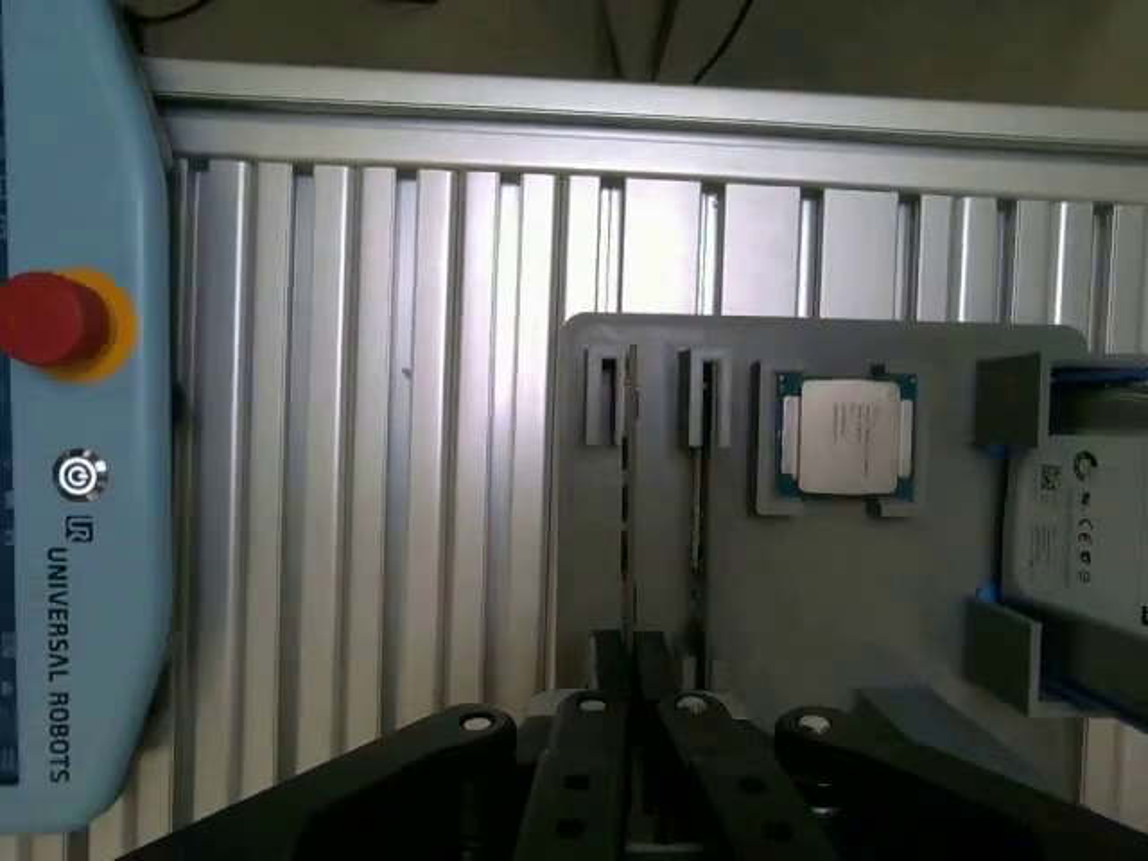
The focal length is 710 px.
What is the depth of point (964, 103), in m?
0.279
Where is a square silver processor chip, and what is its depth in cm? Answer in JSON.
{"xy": [851, 420], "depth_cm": 26.0}
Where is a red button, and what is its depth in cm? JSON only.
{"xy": [54, 318], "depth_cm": 21.2}
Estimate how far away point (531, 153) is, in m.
0.275
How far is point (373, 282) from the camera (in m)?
0.275
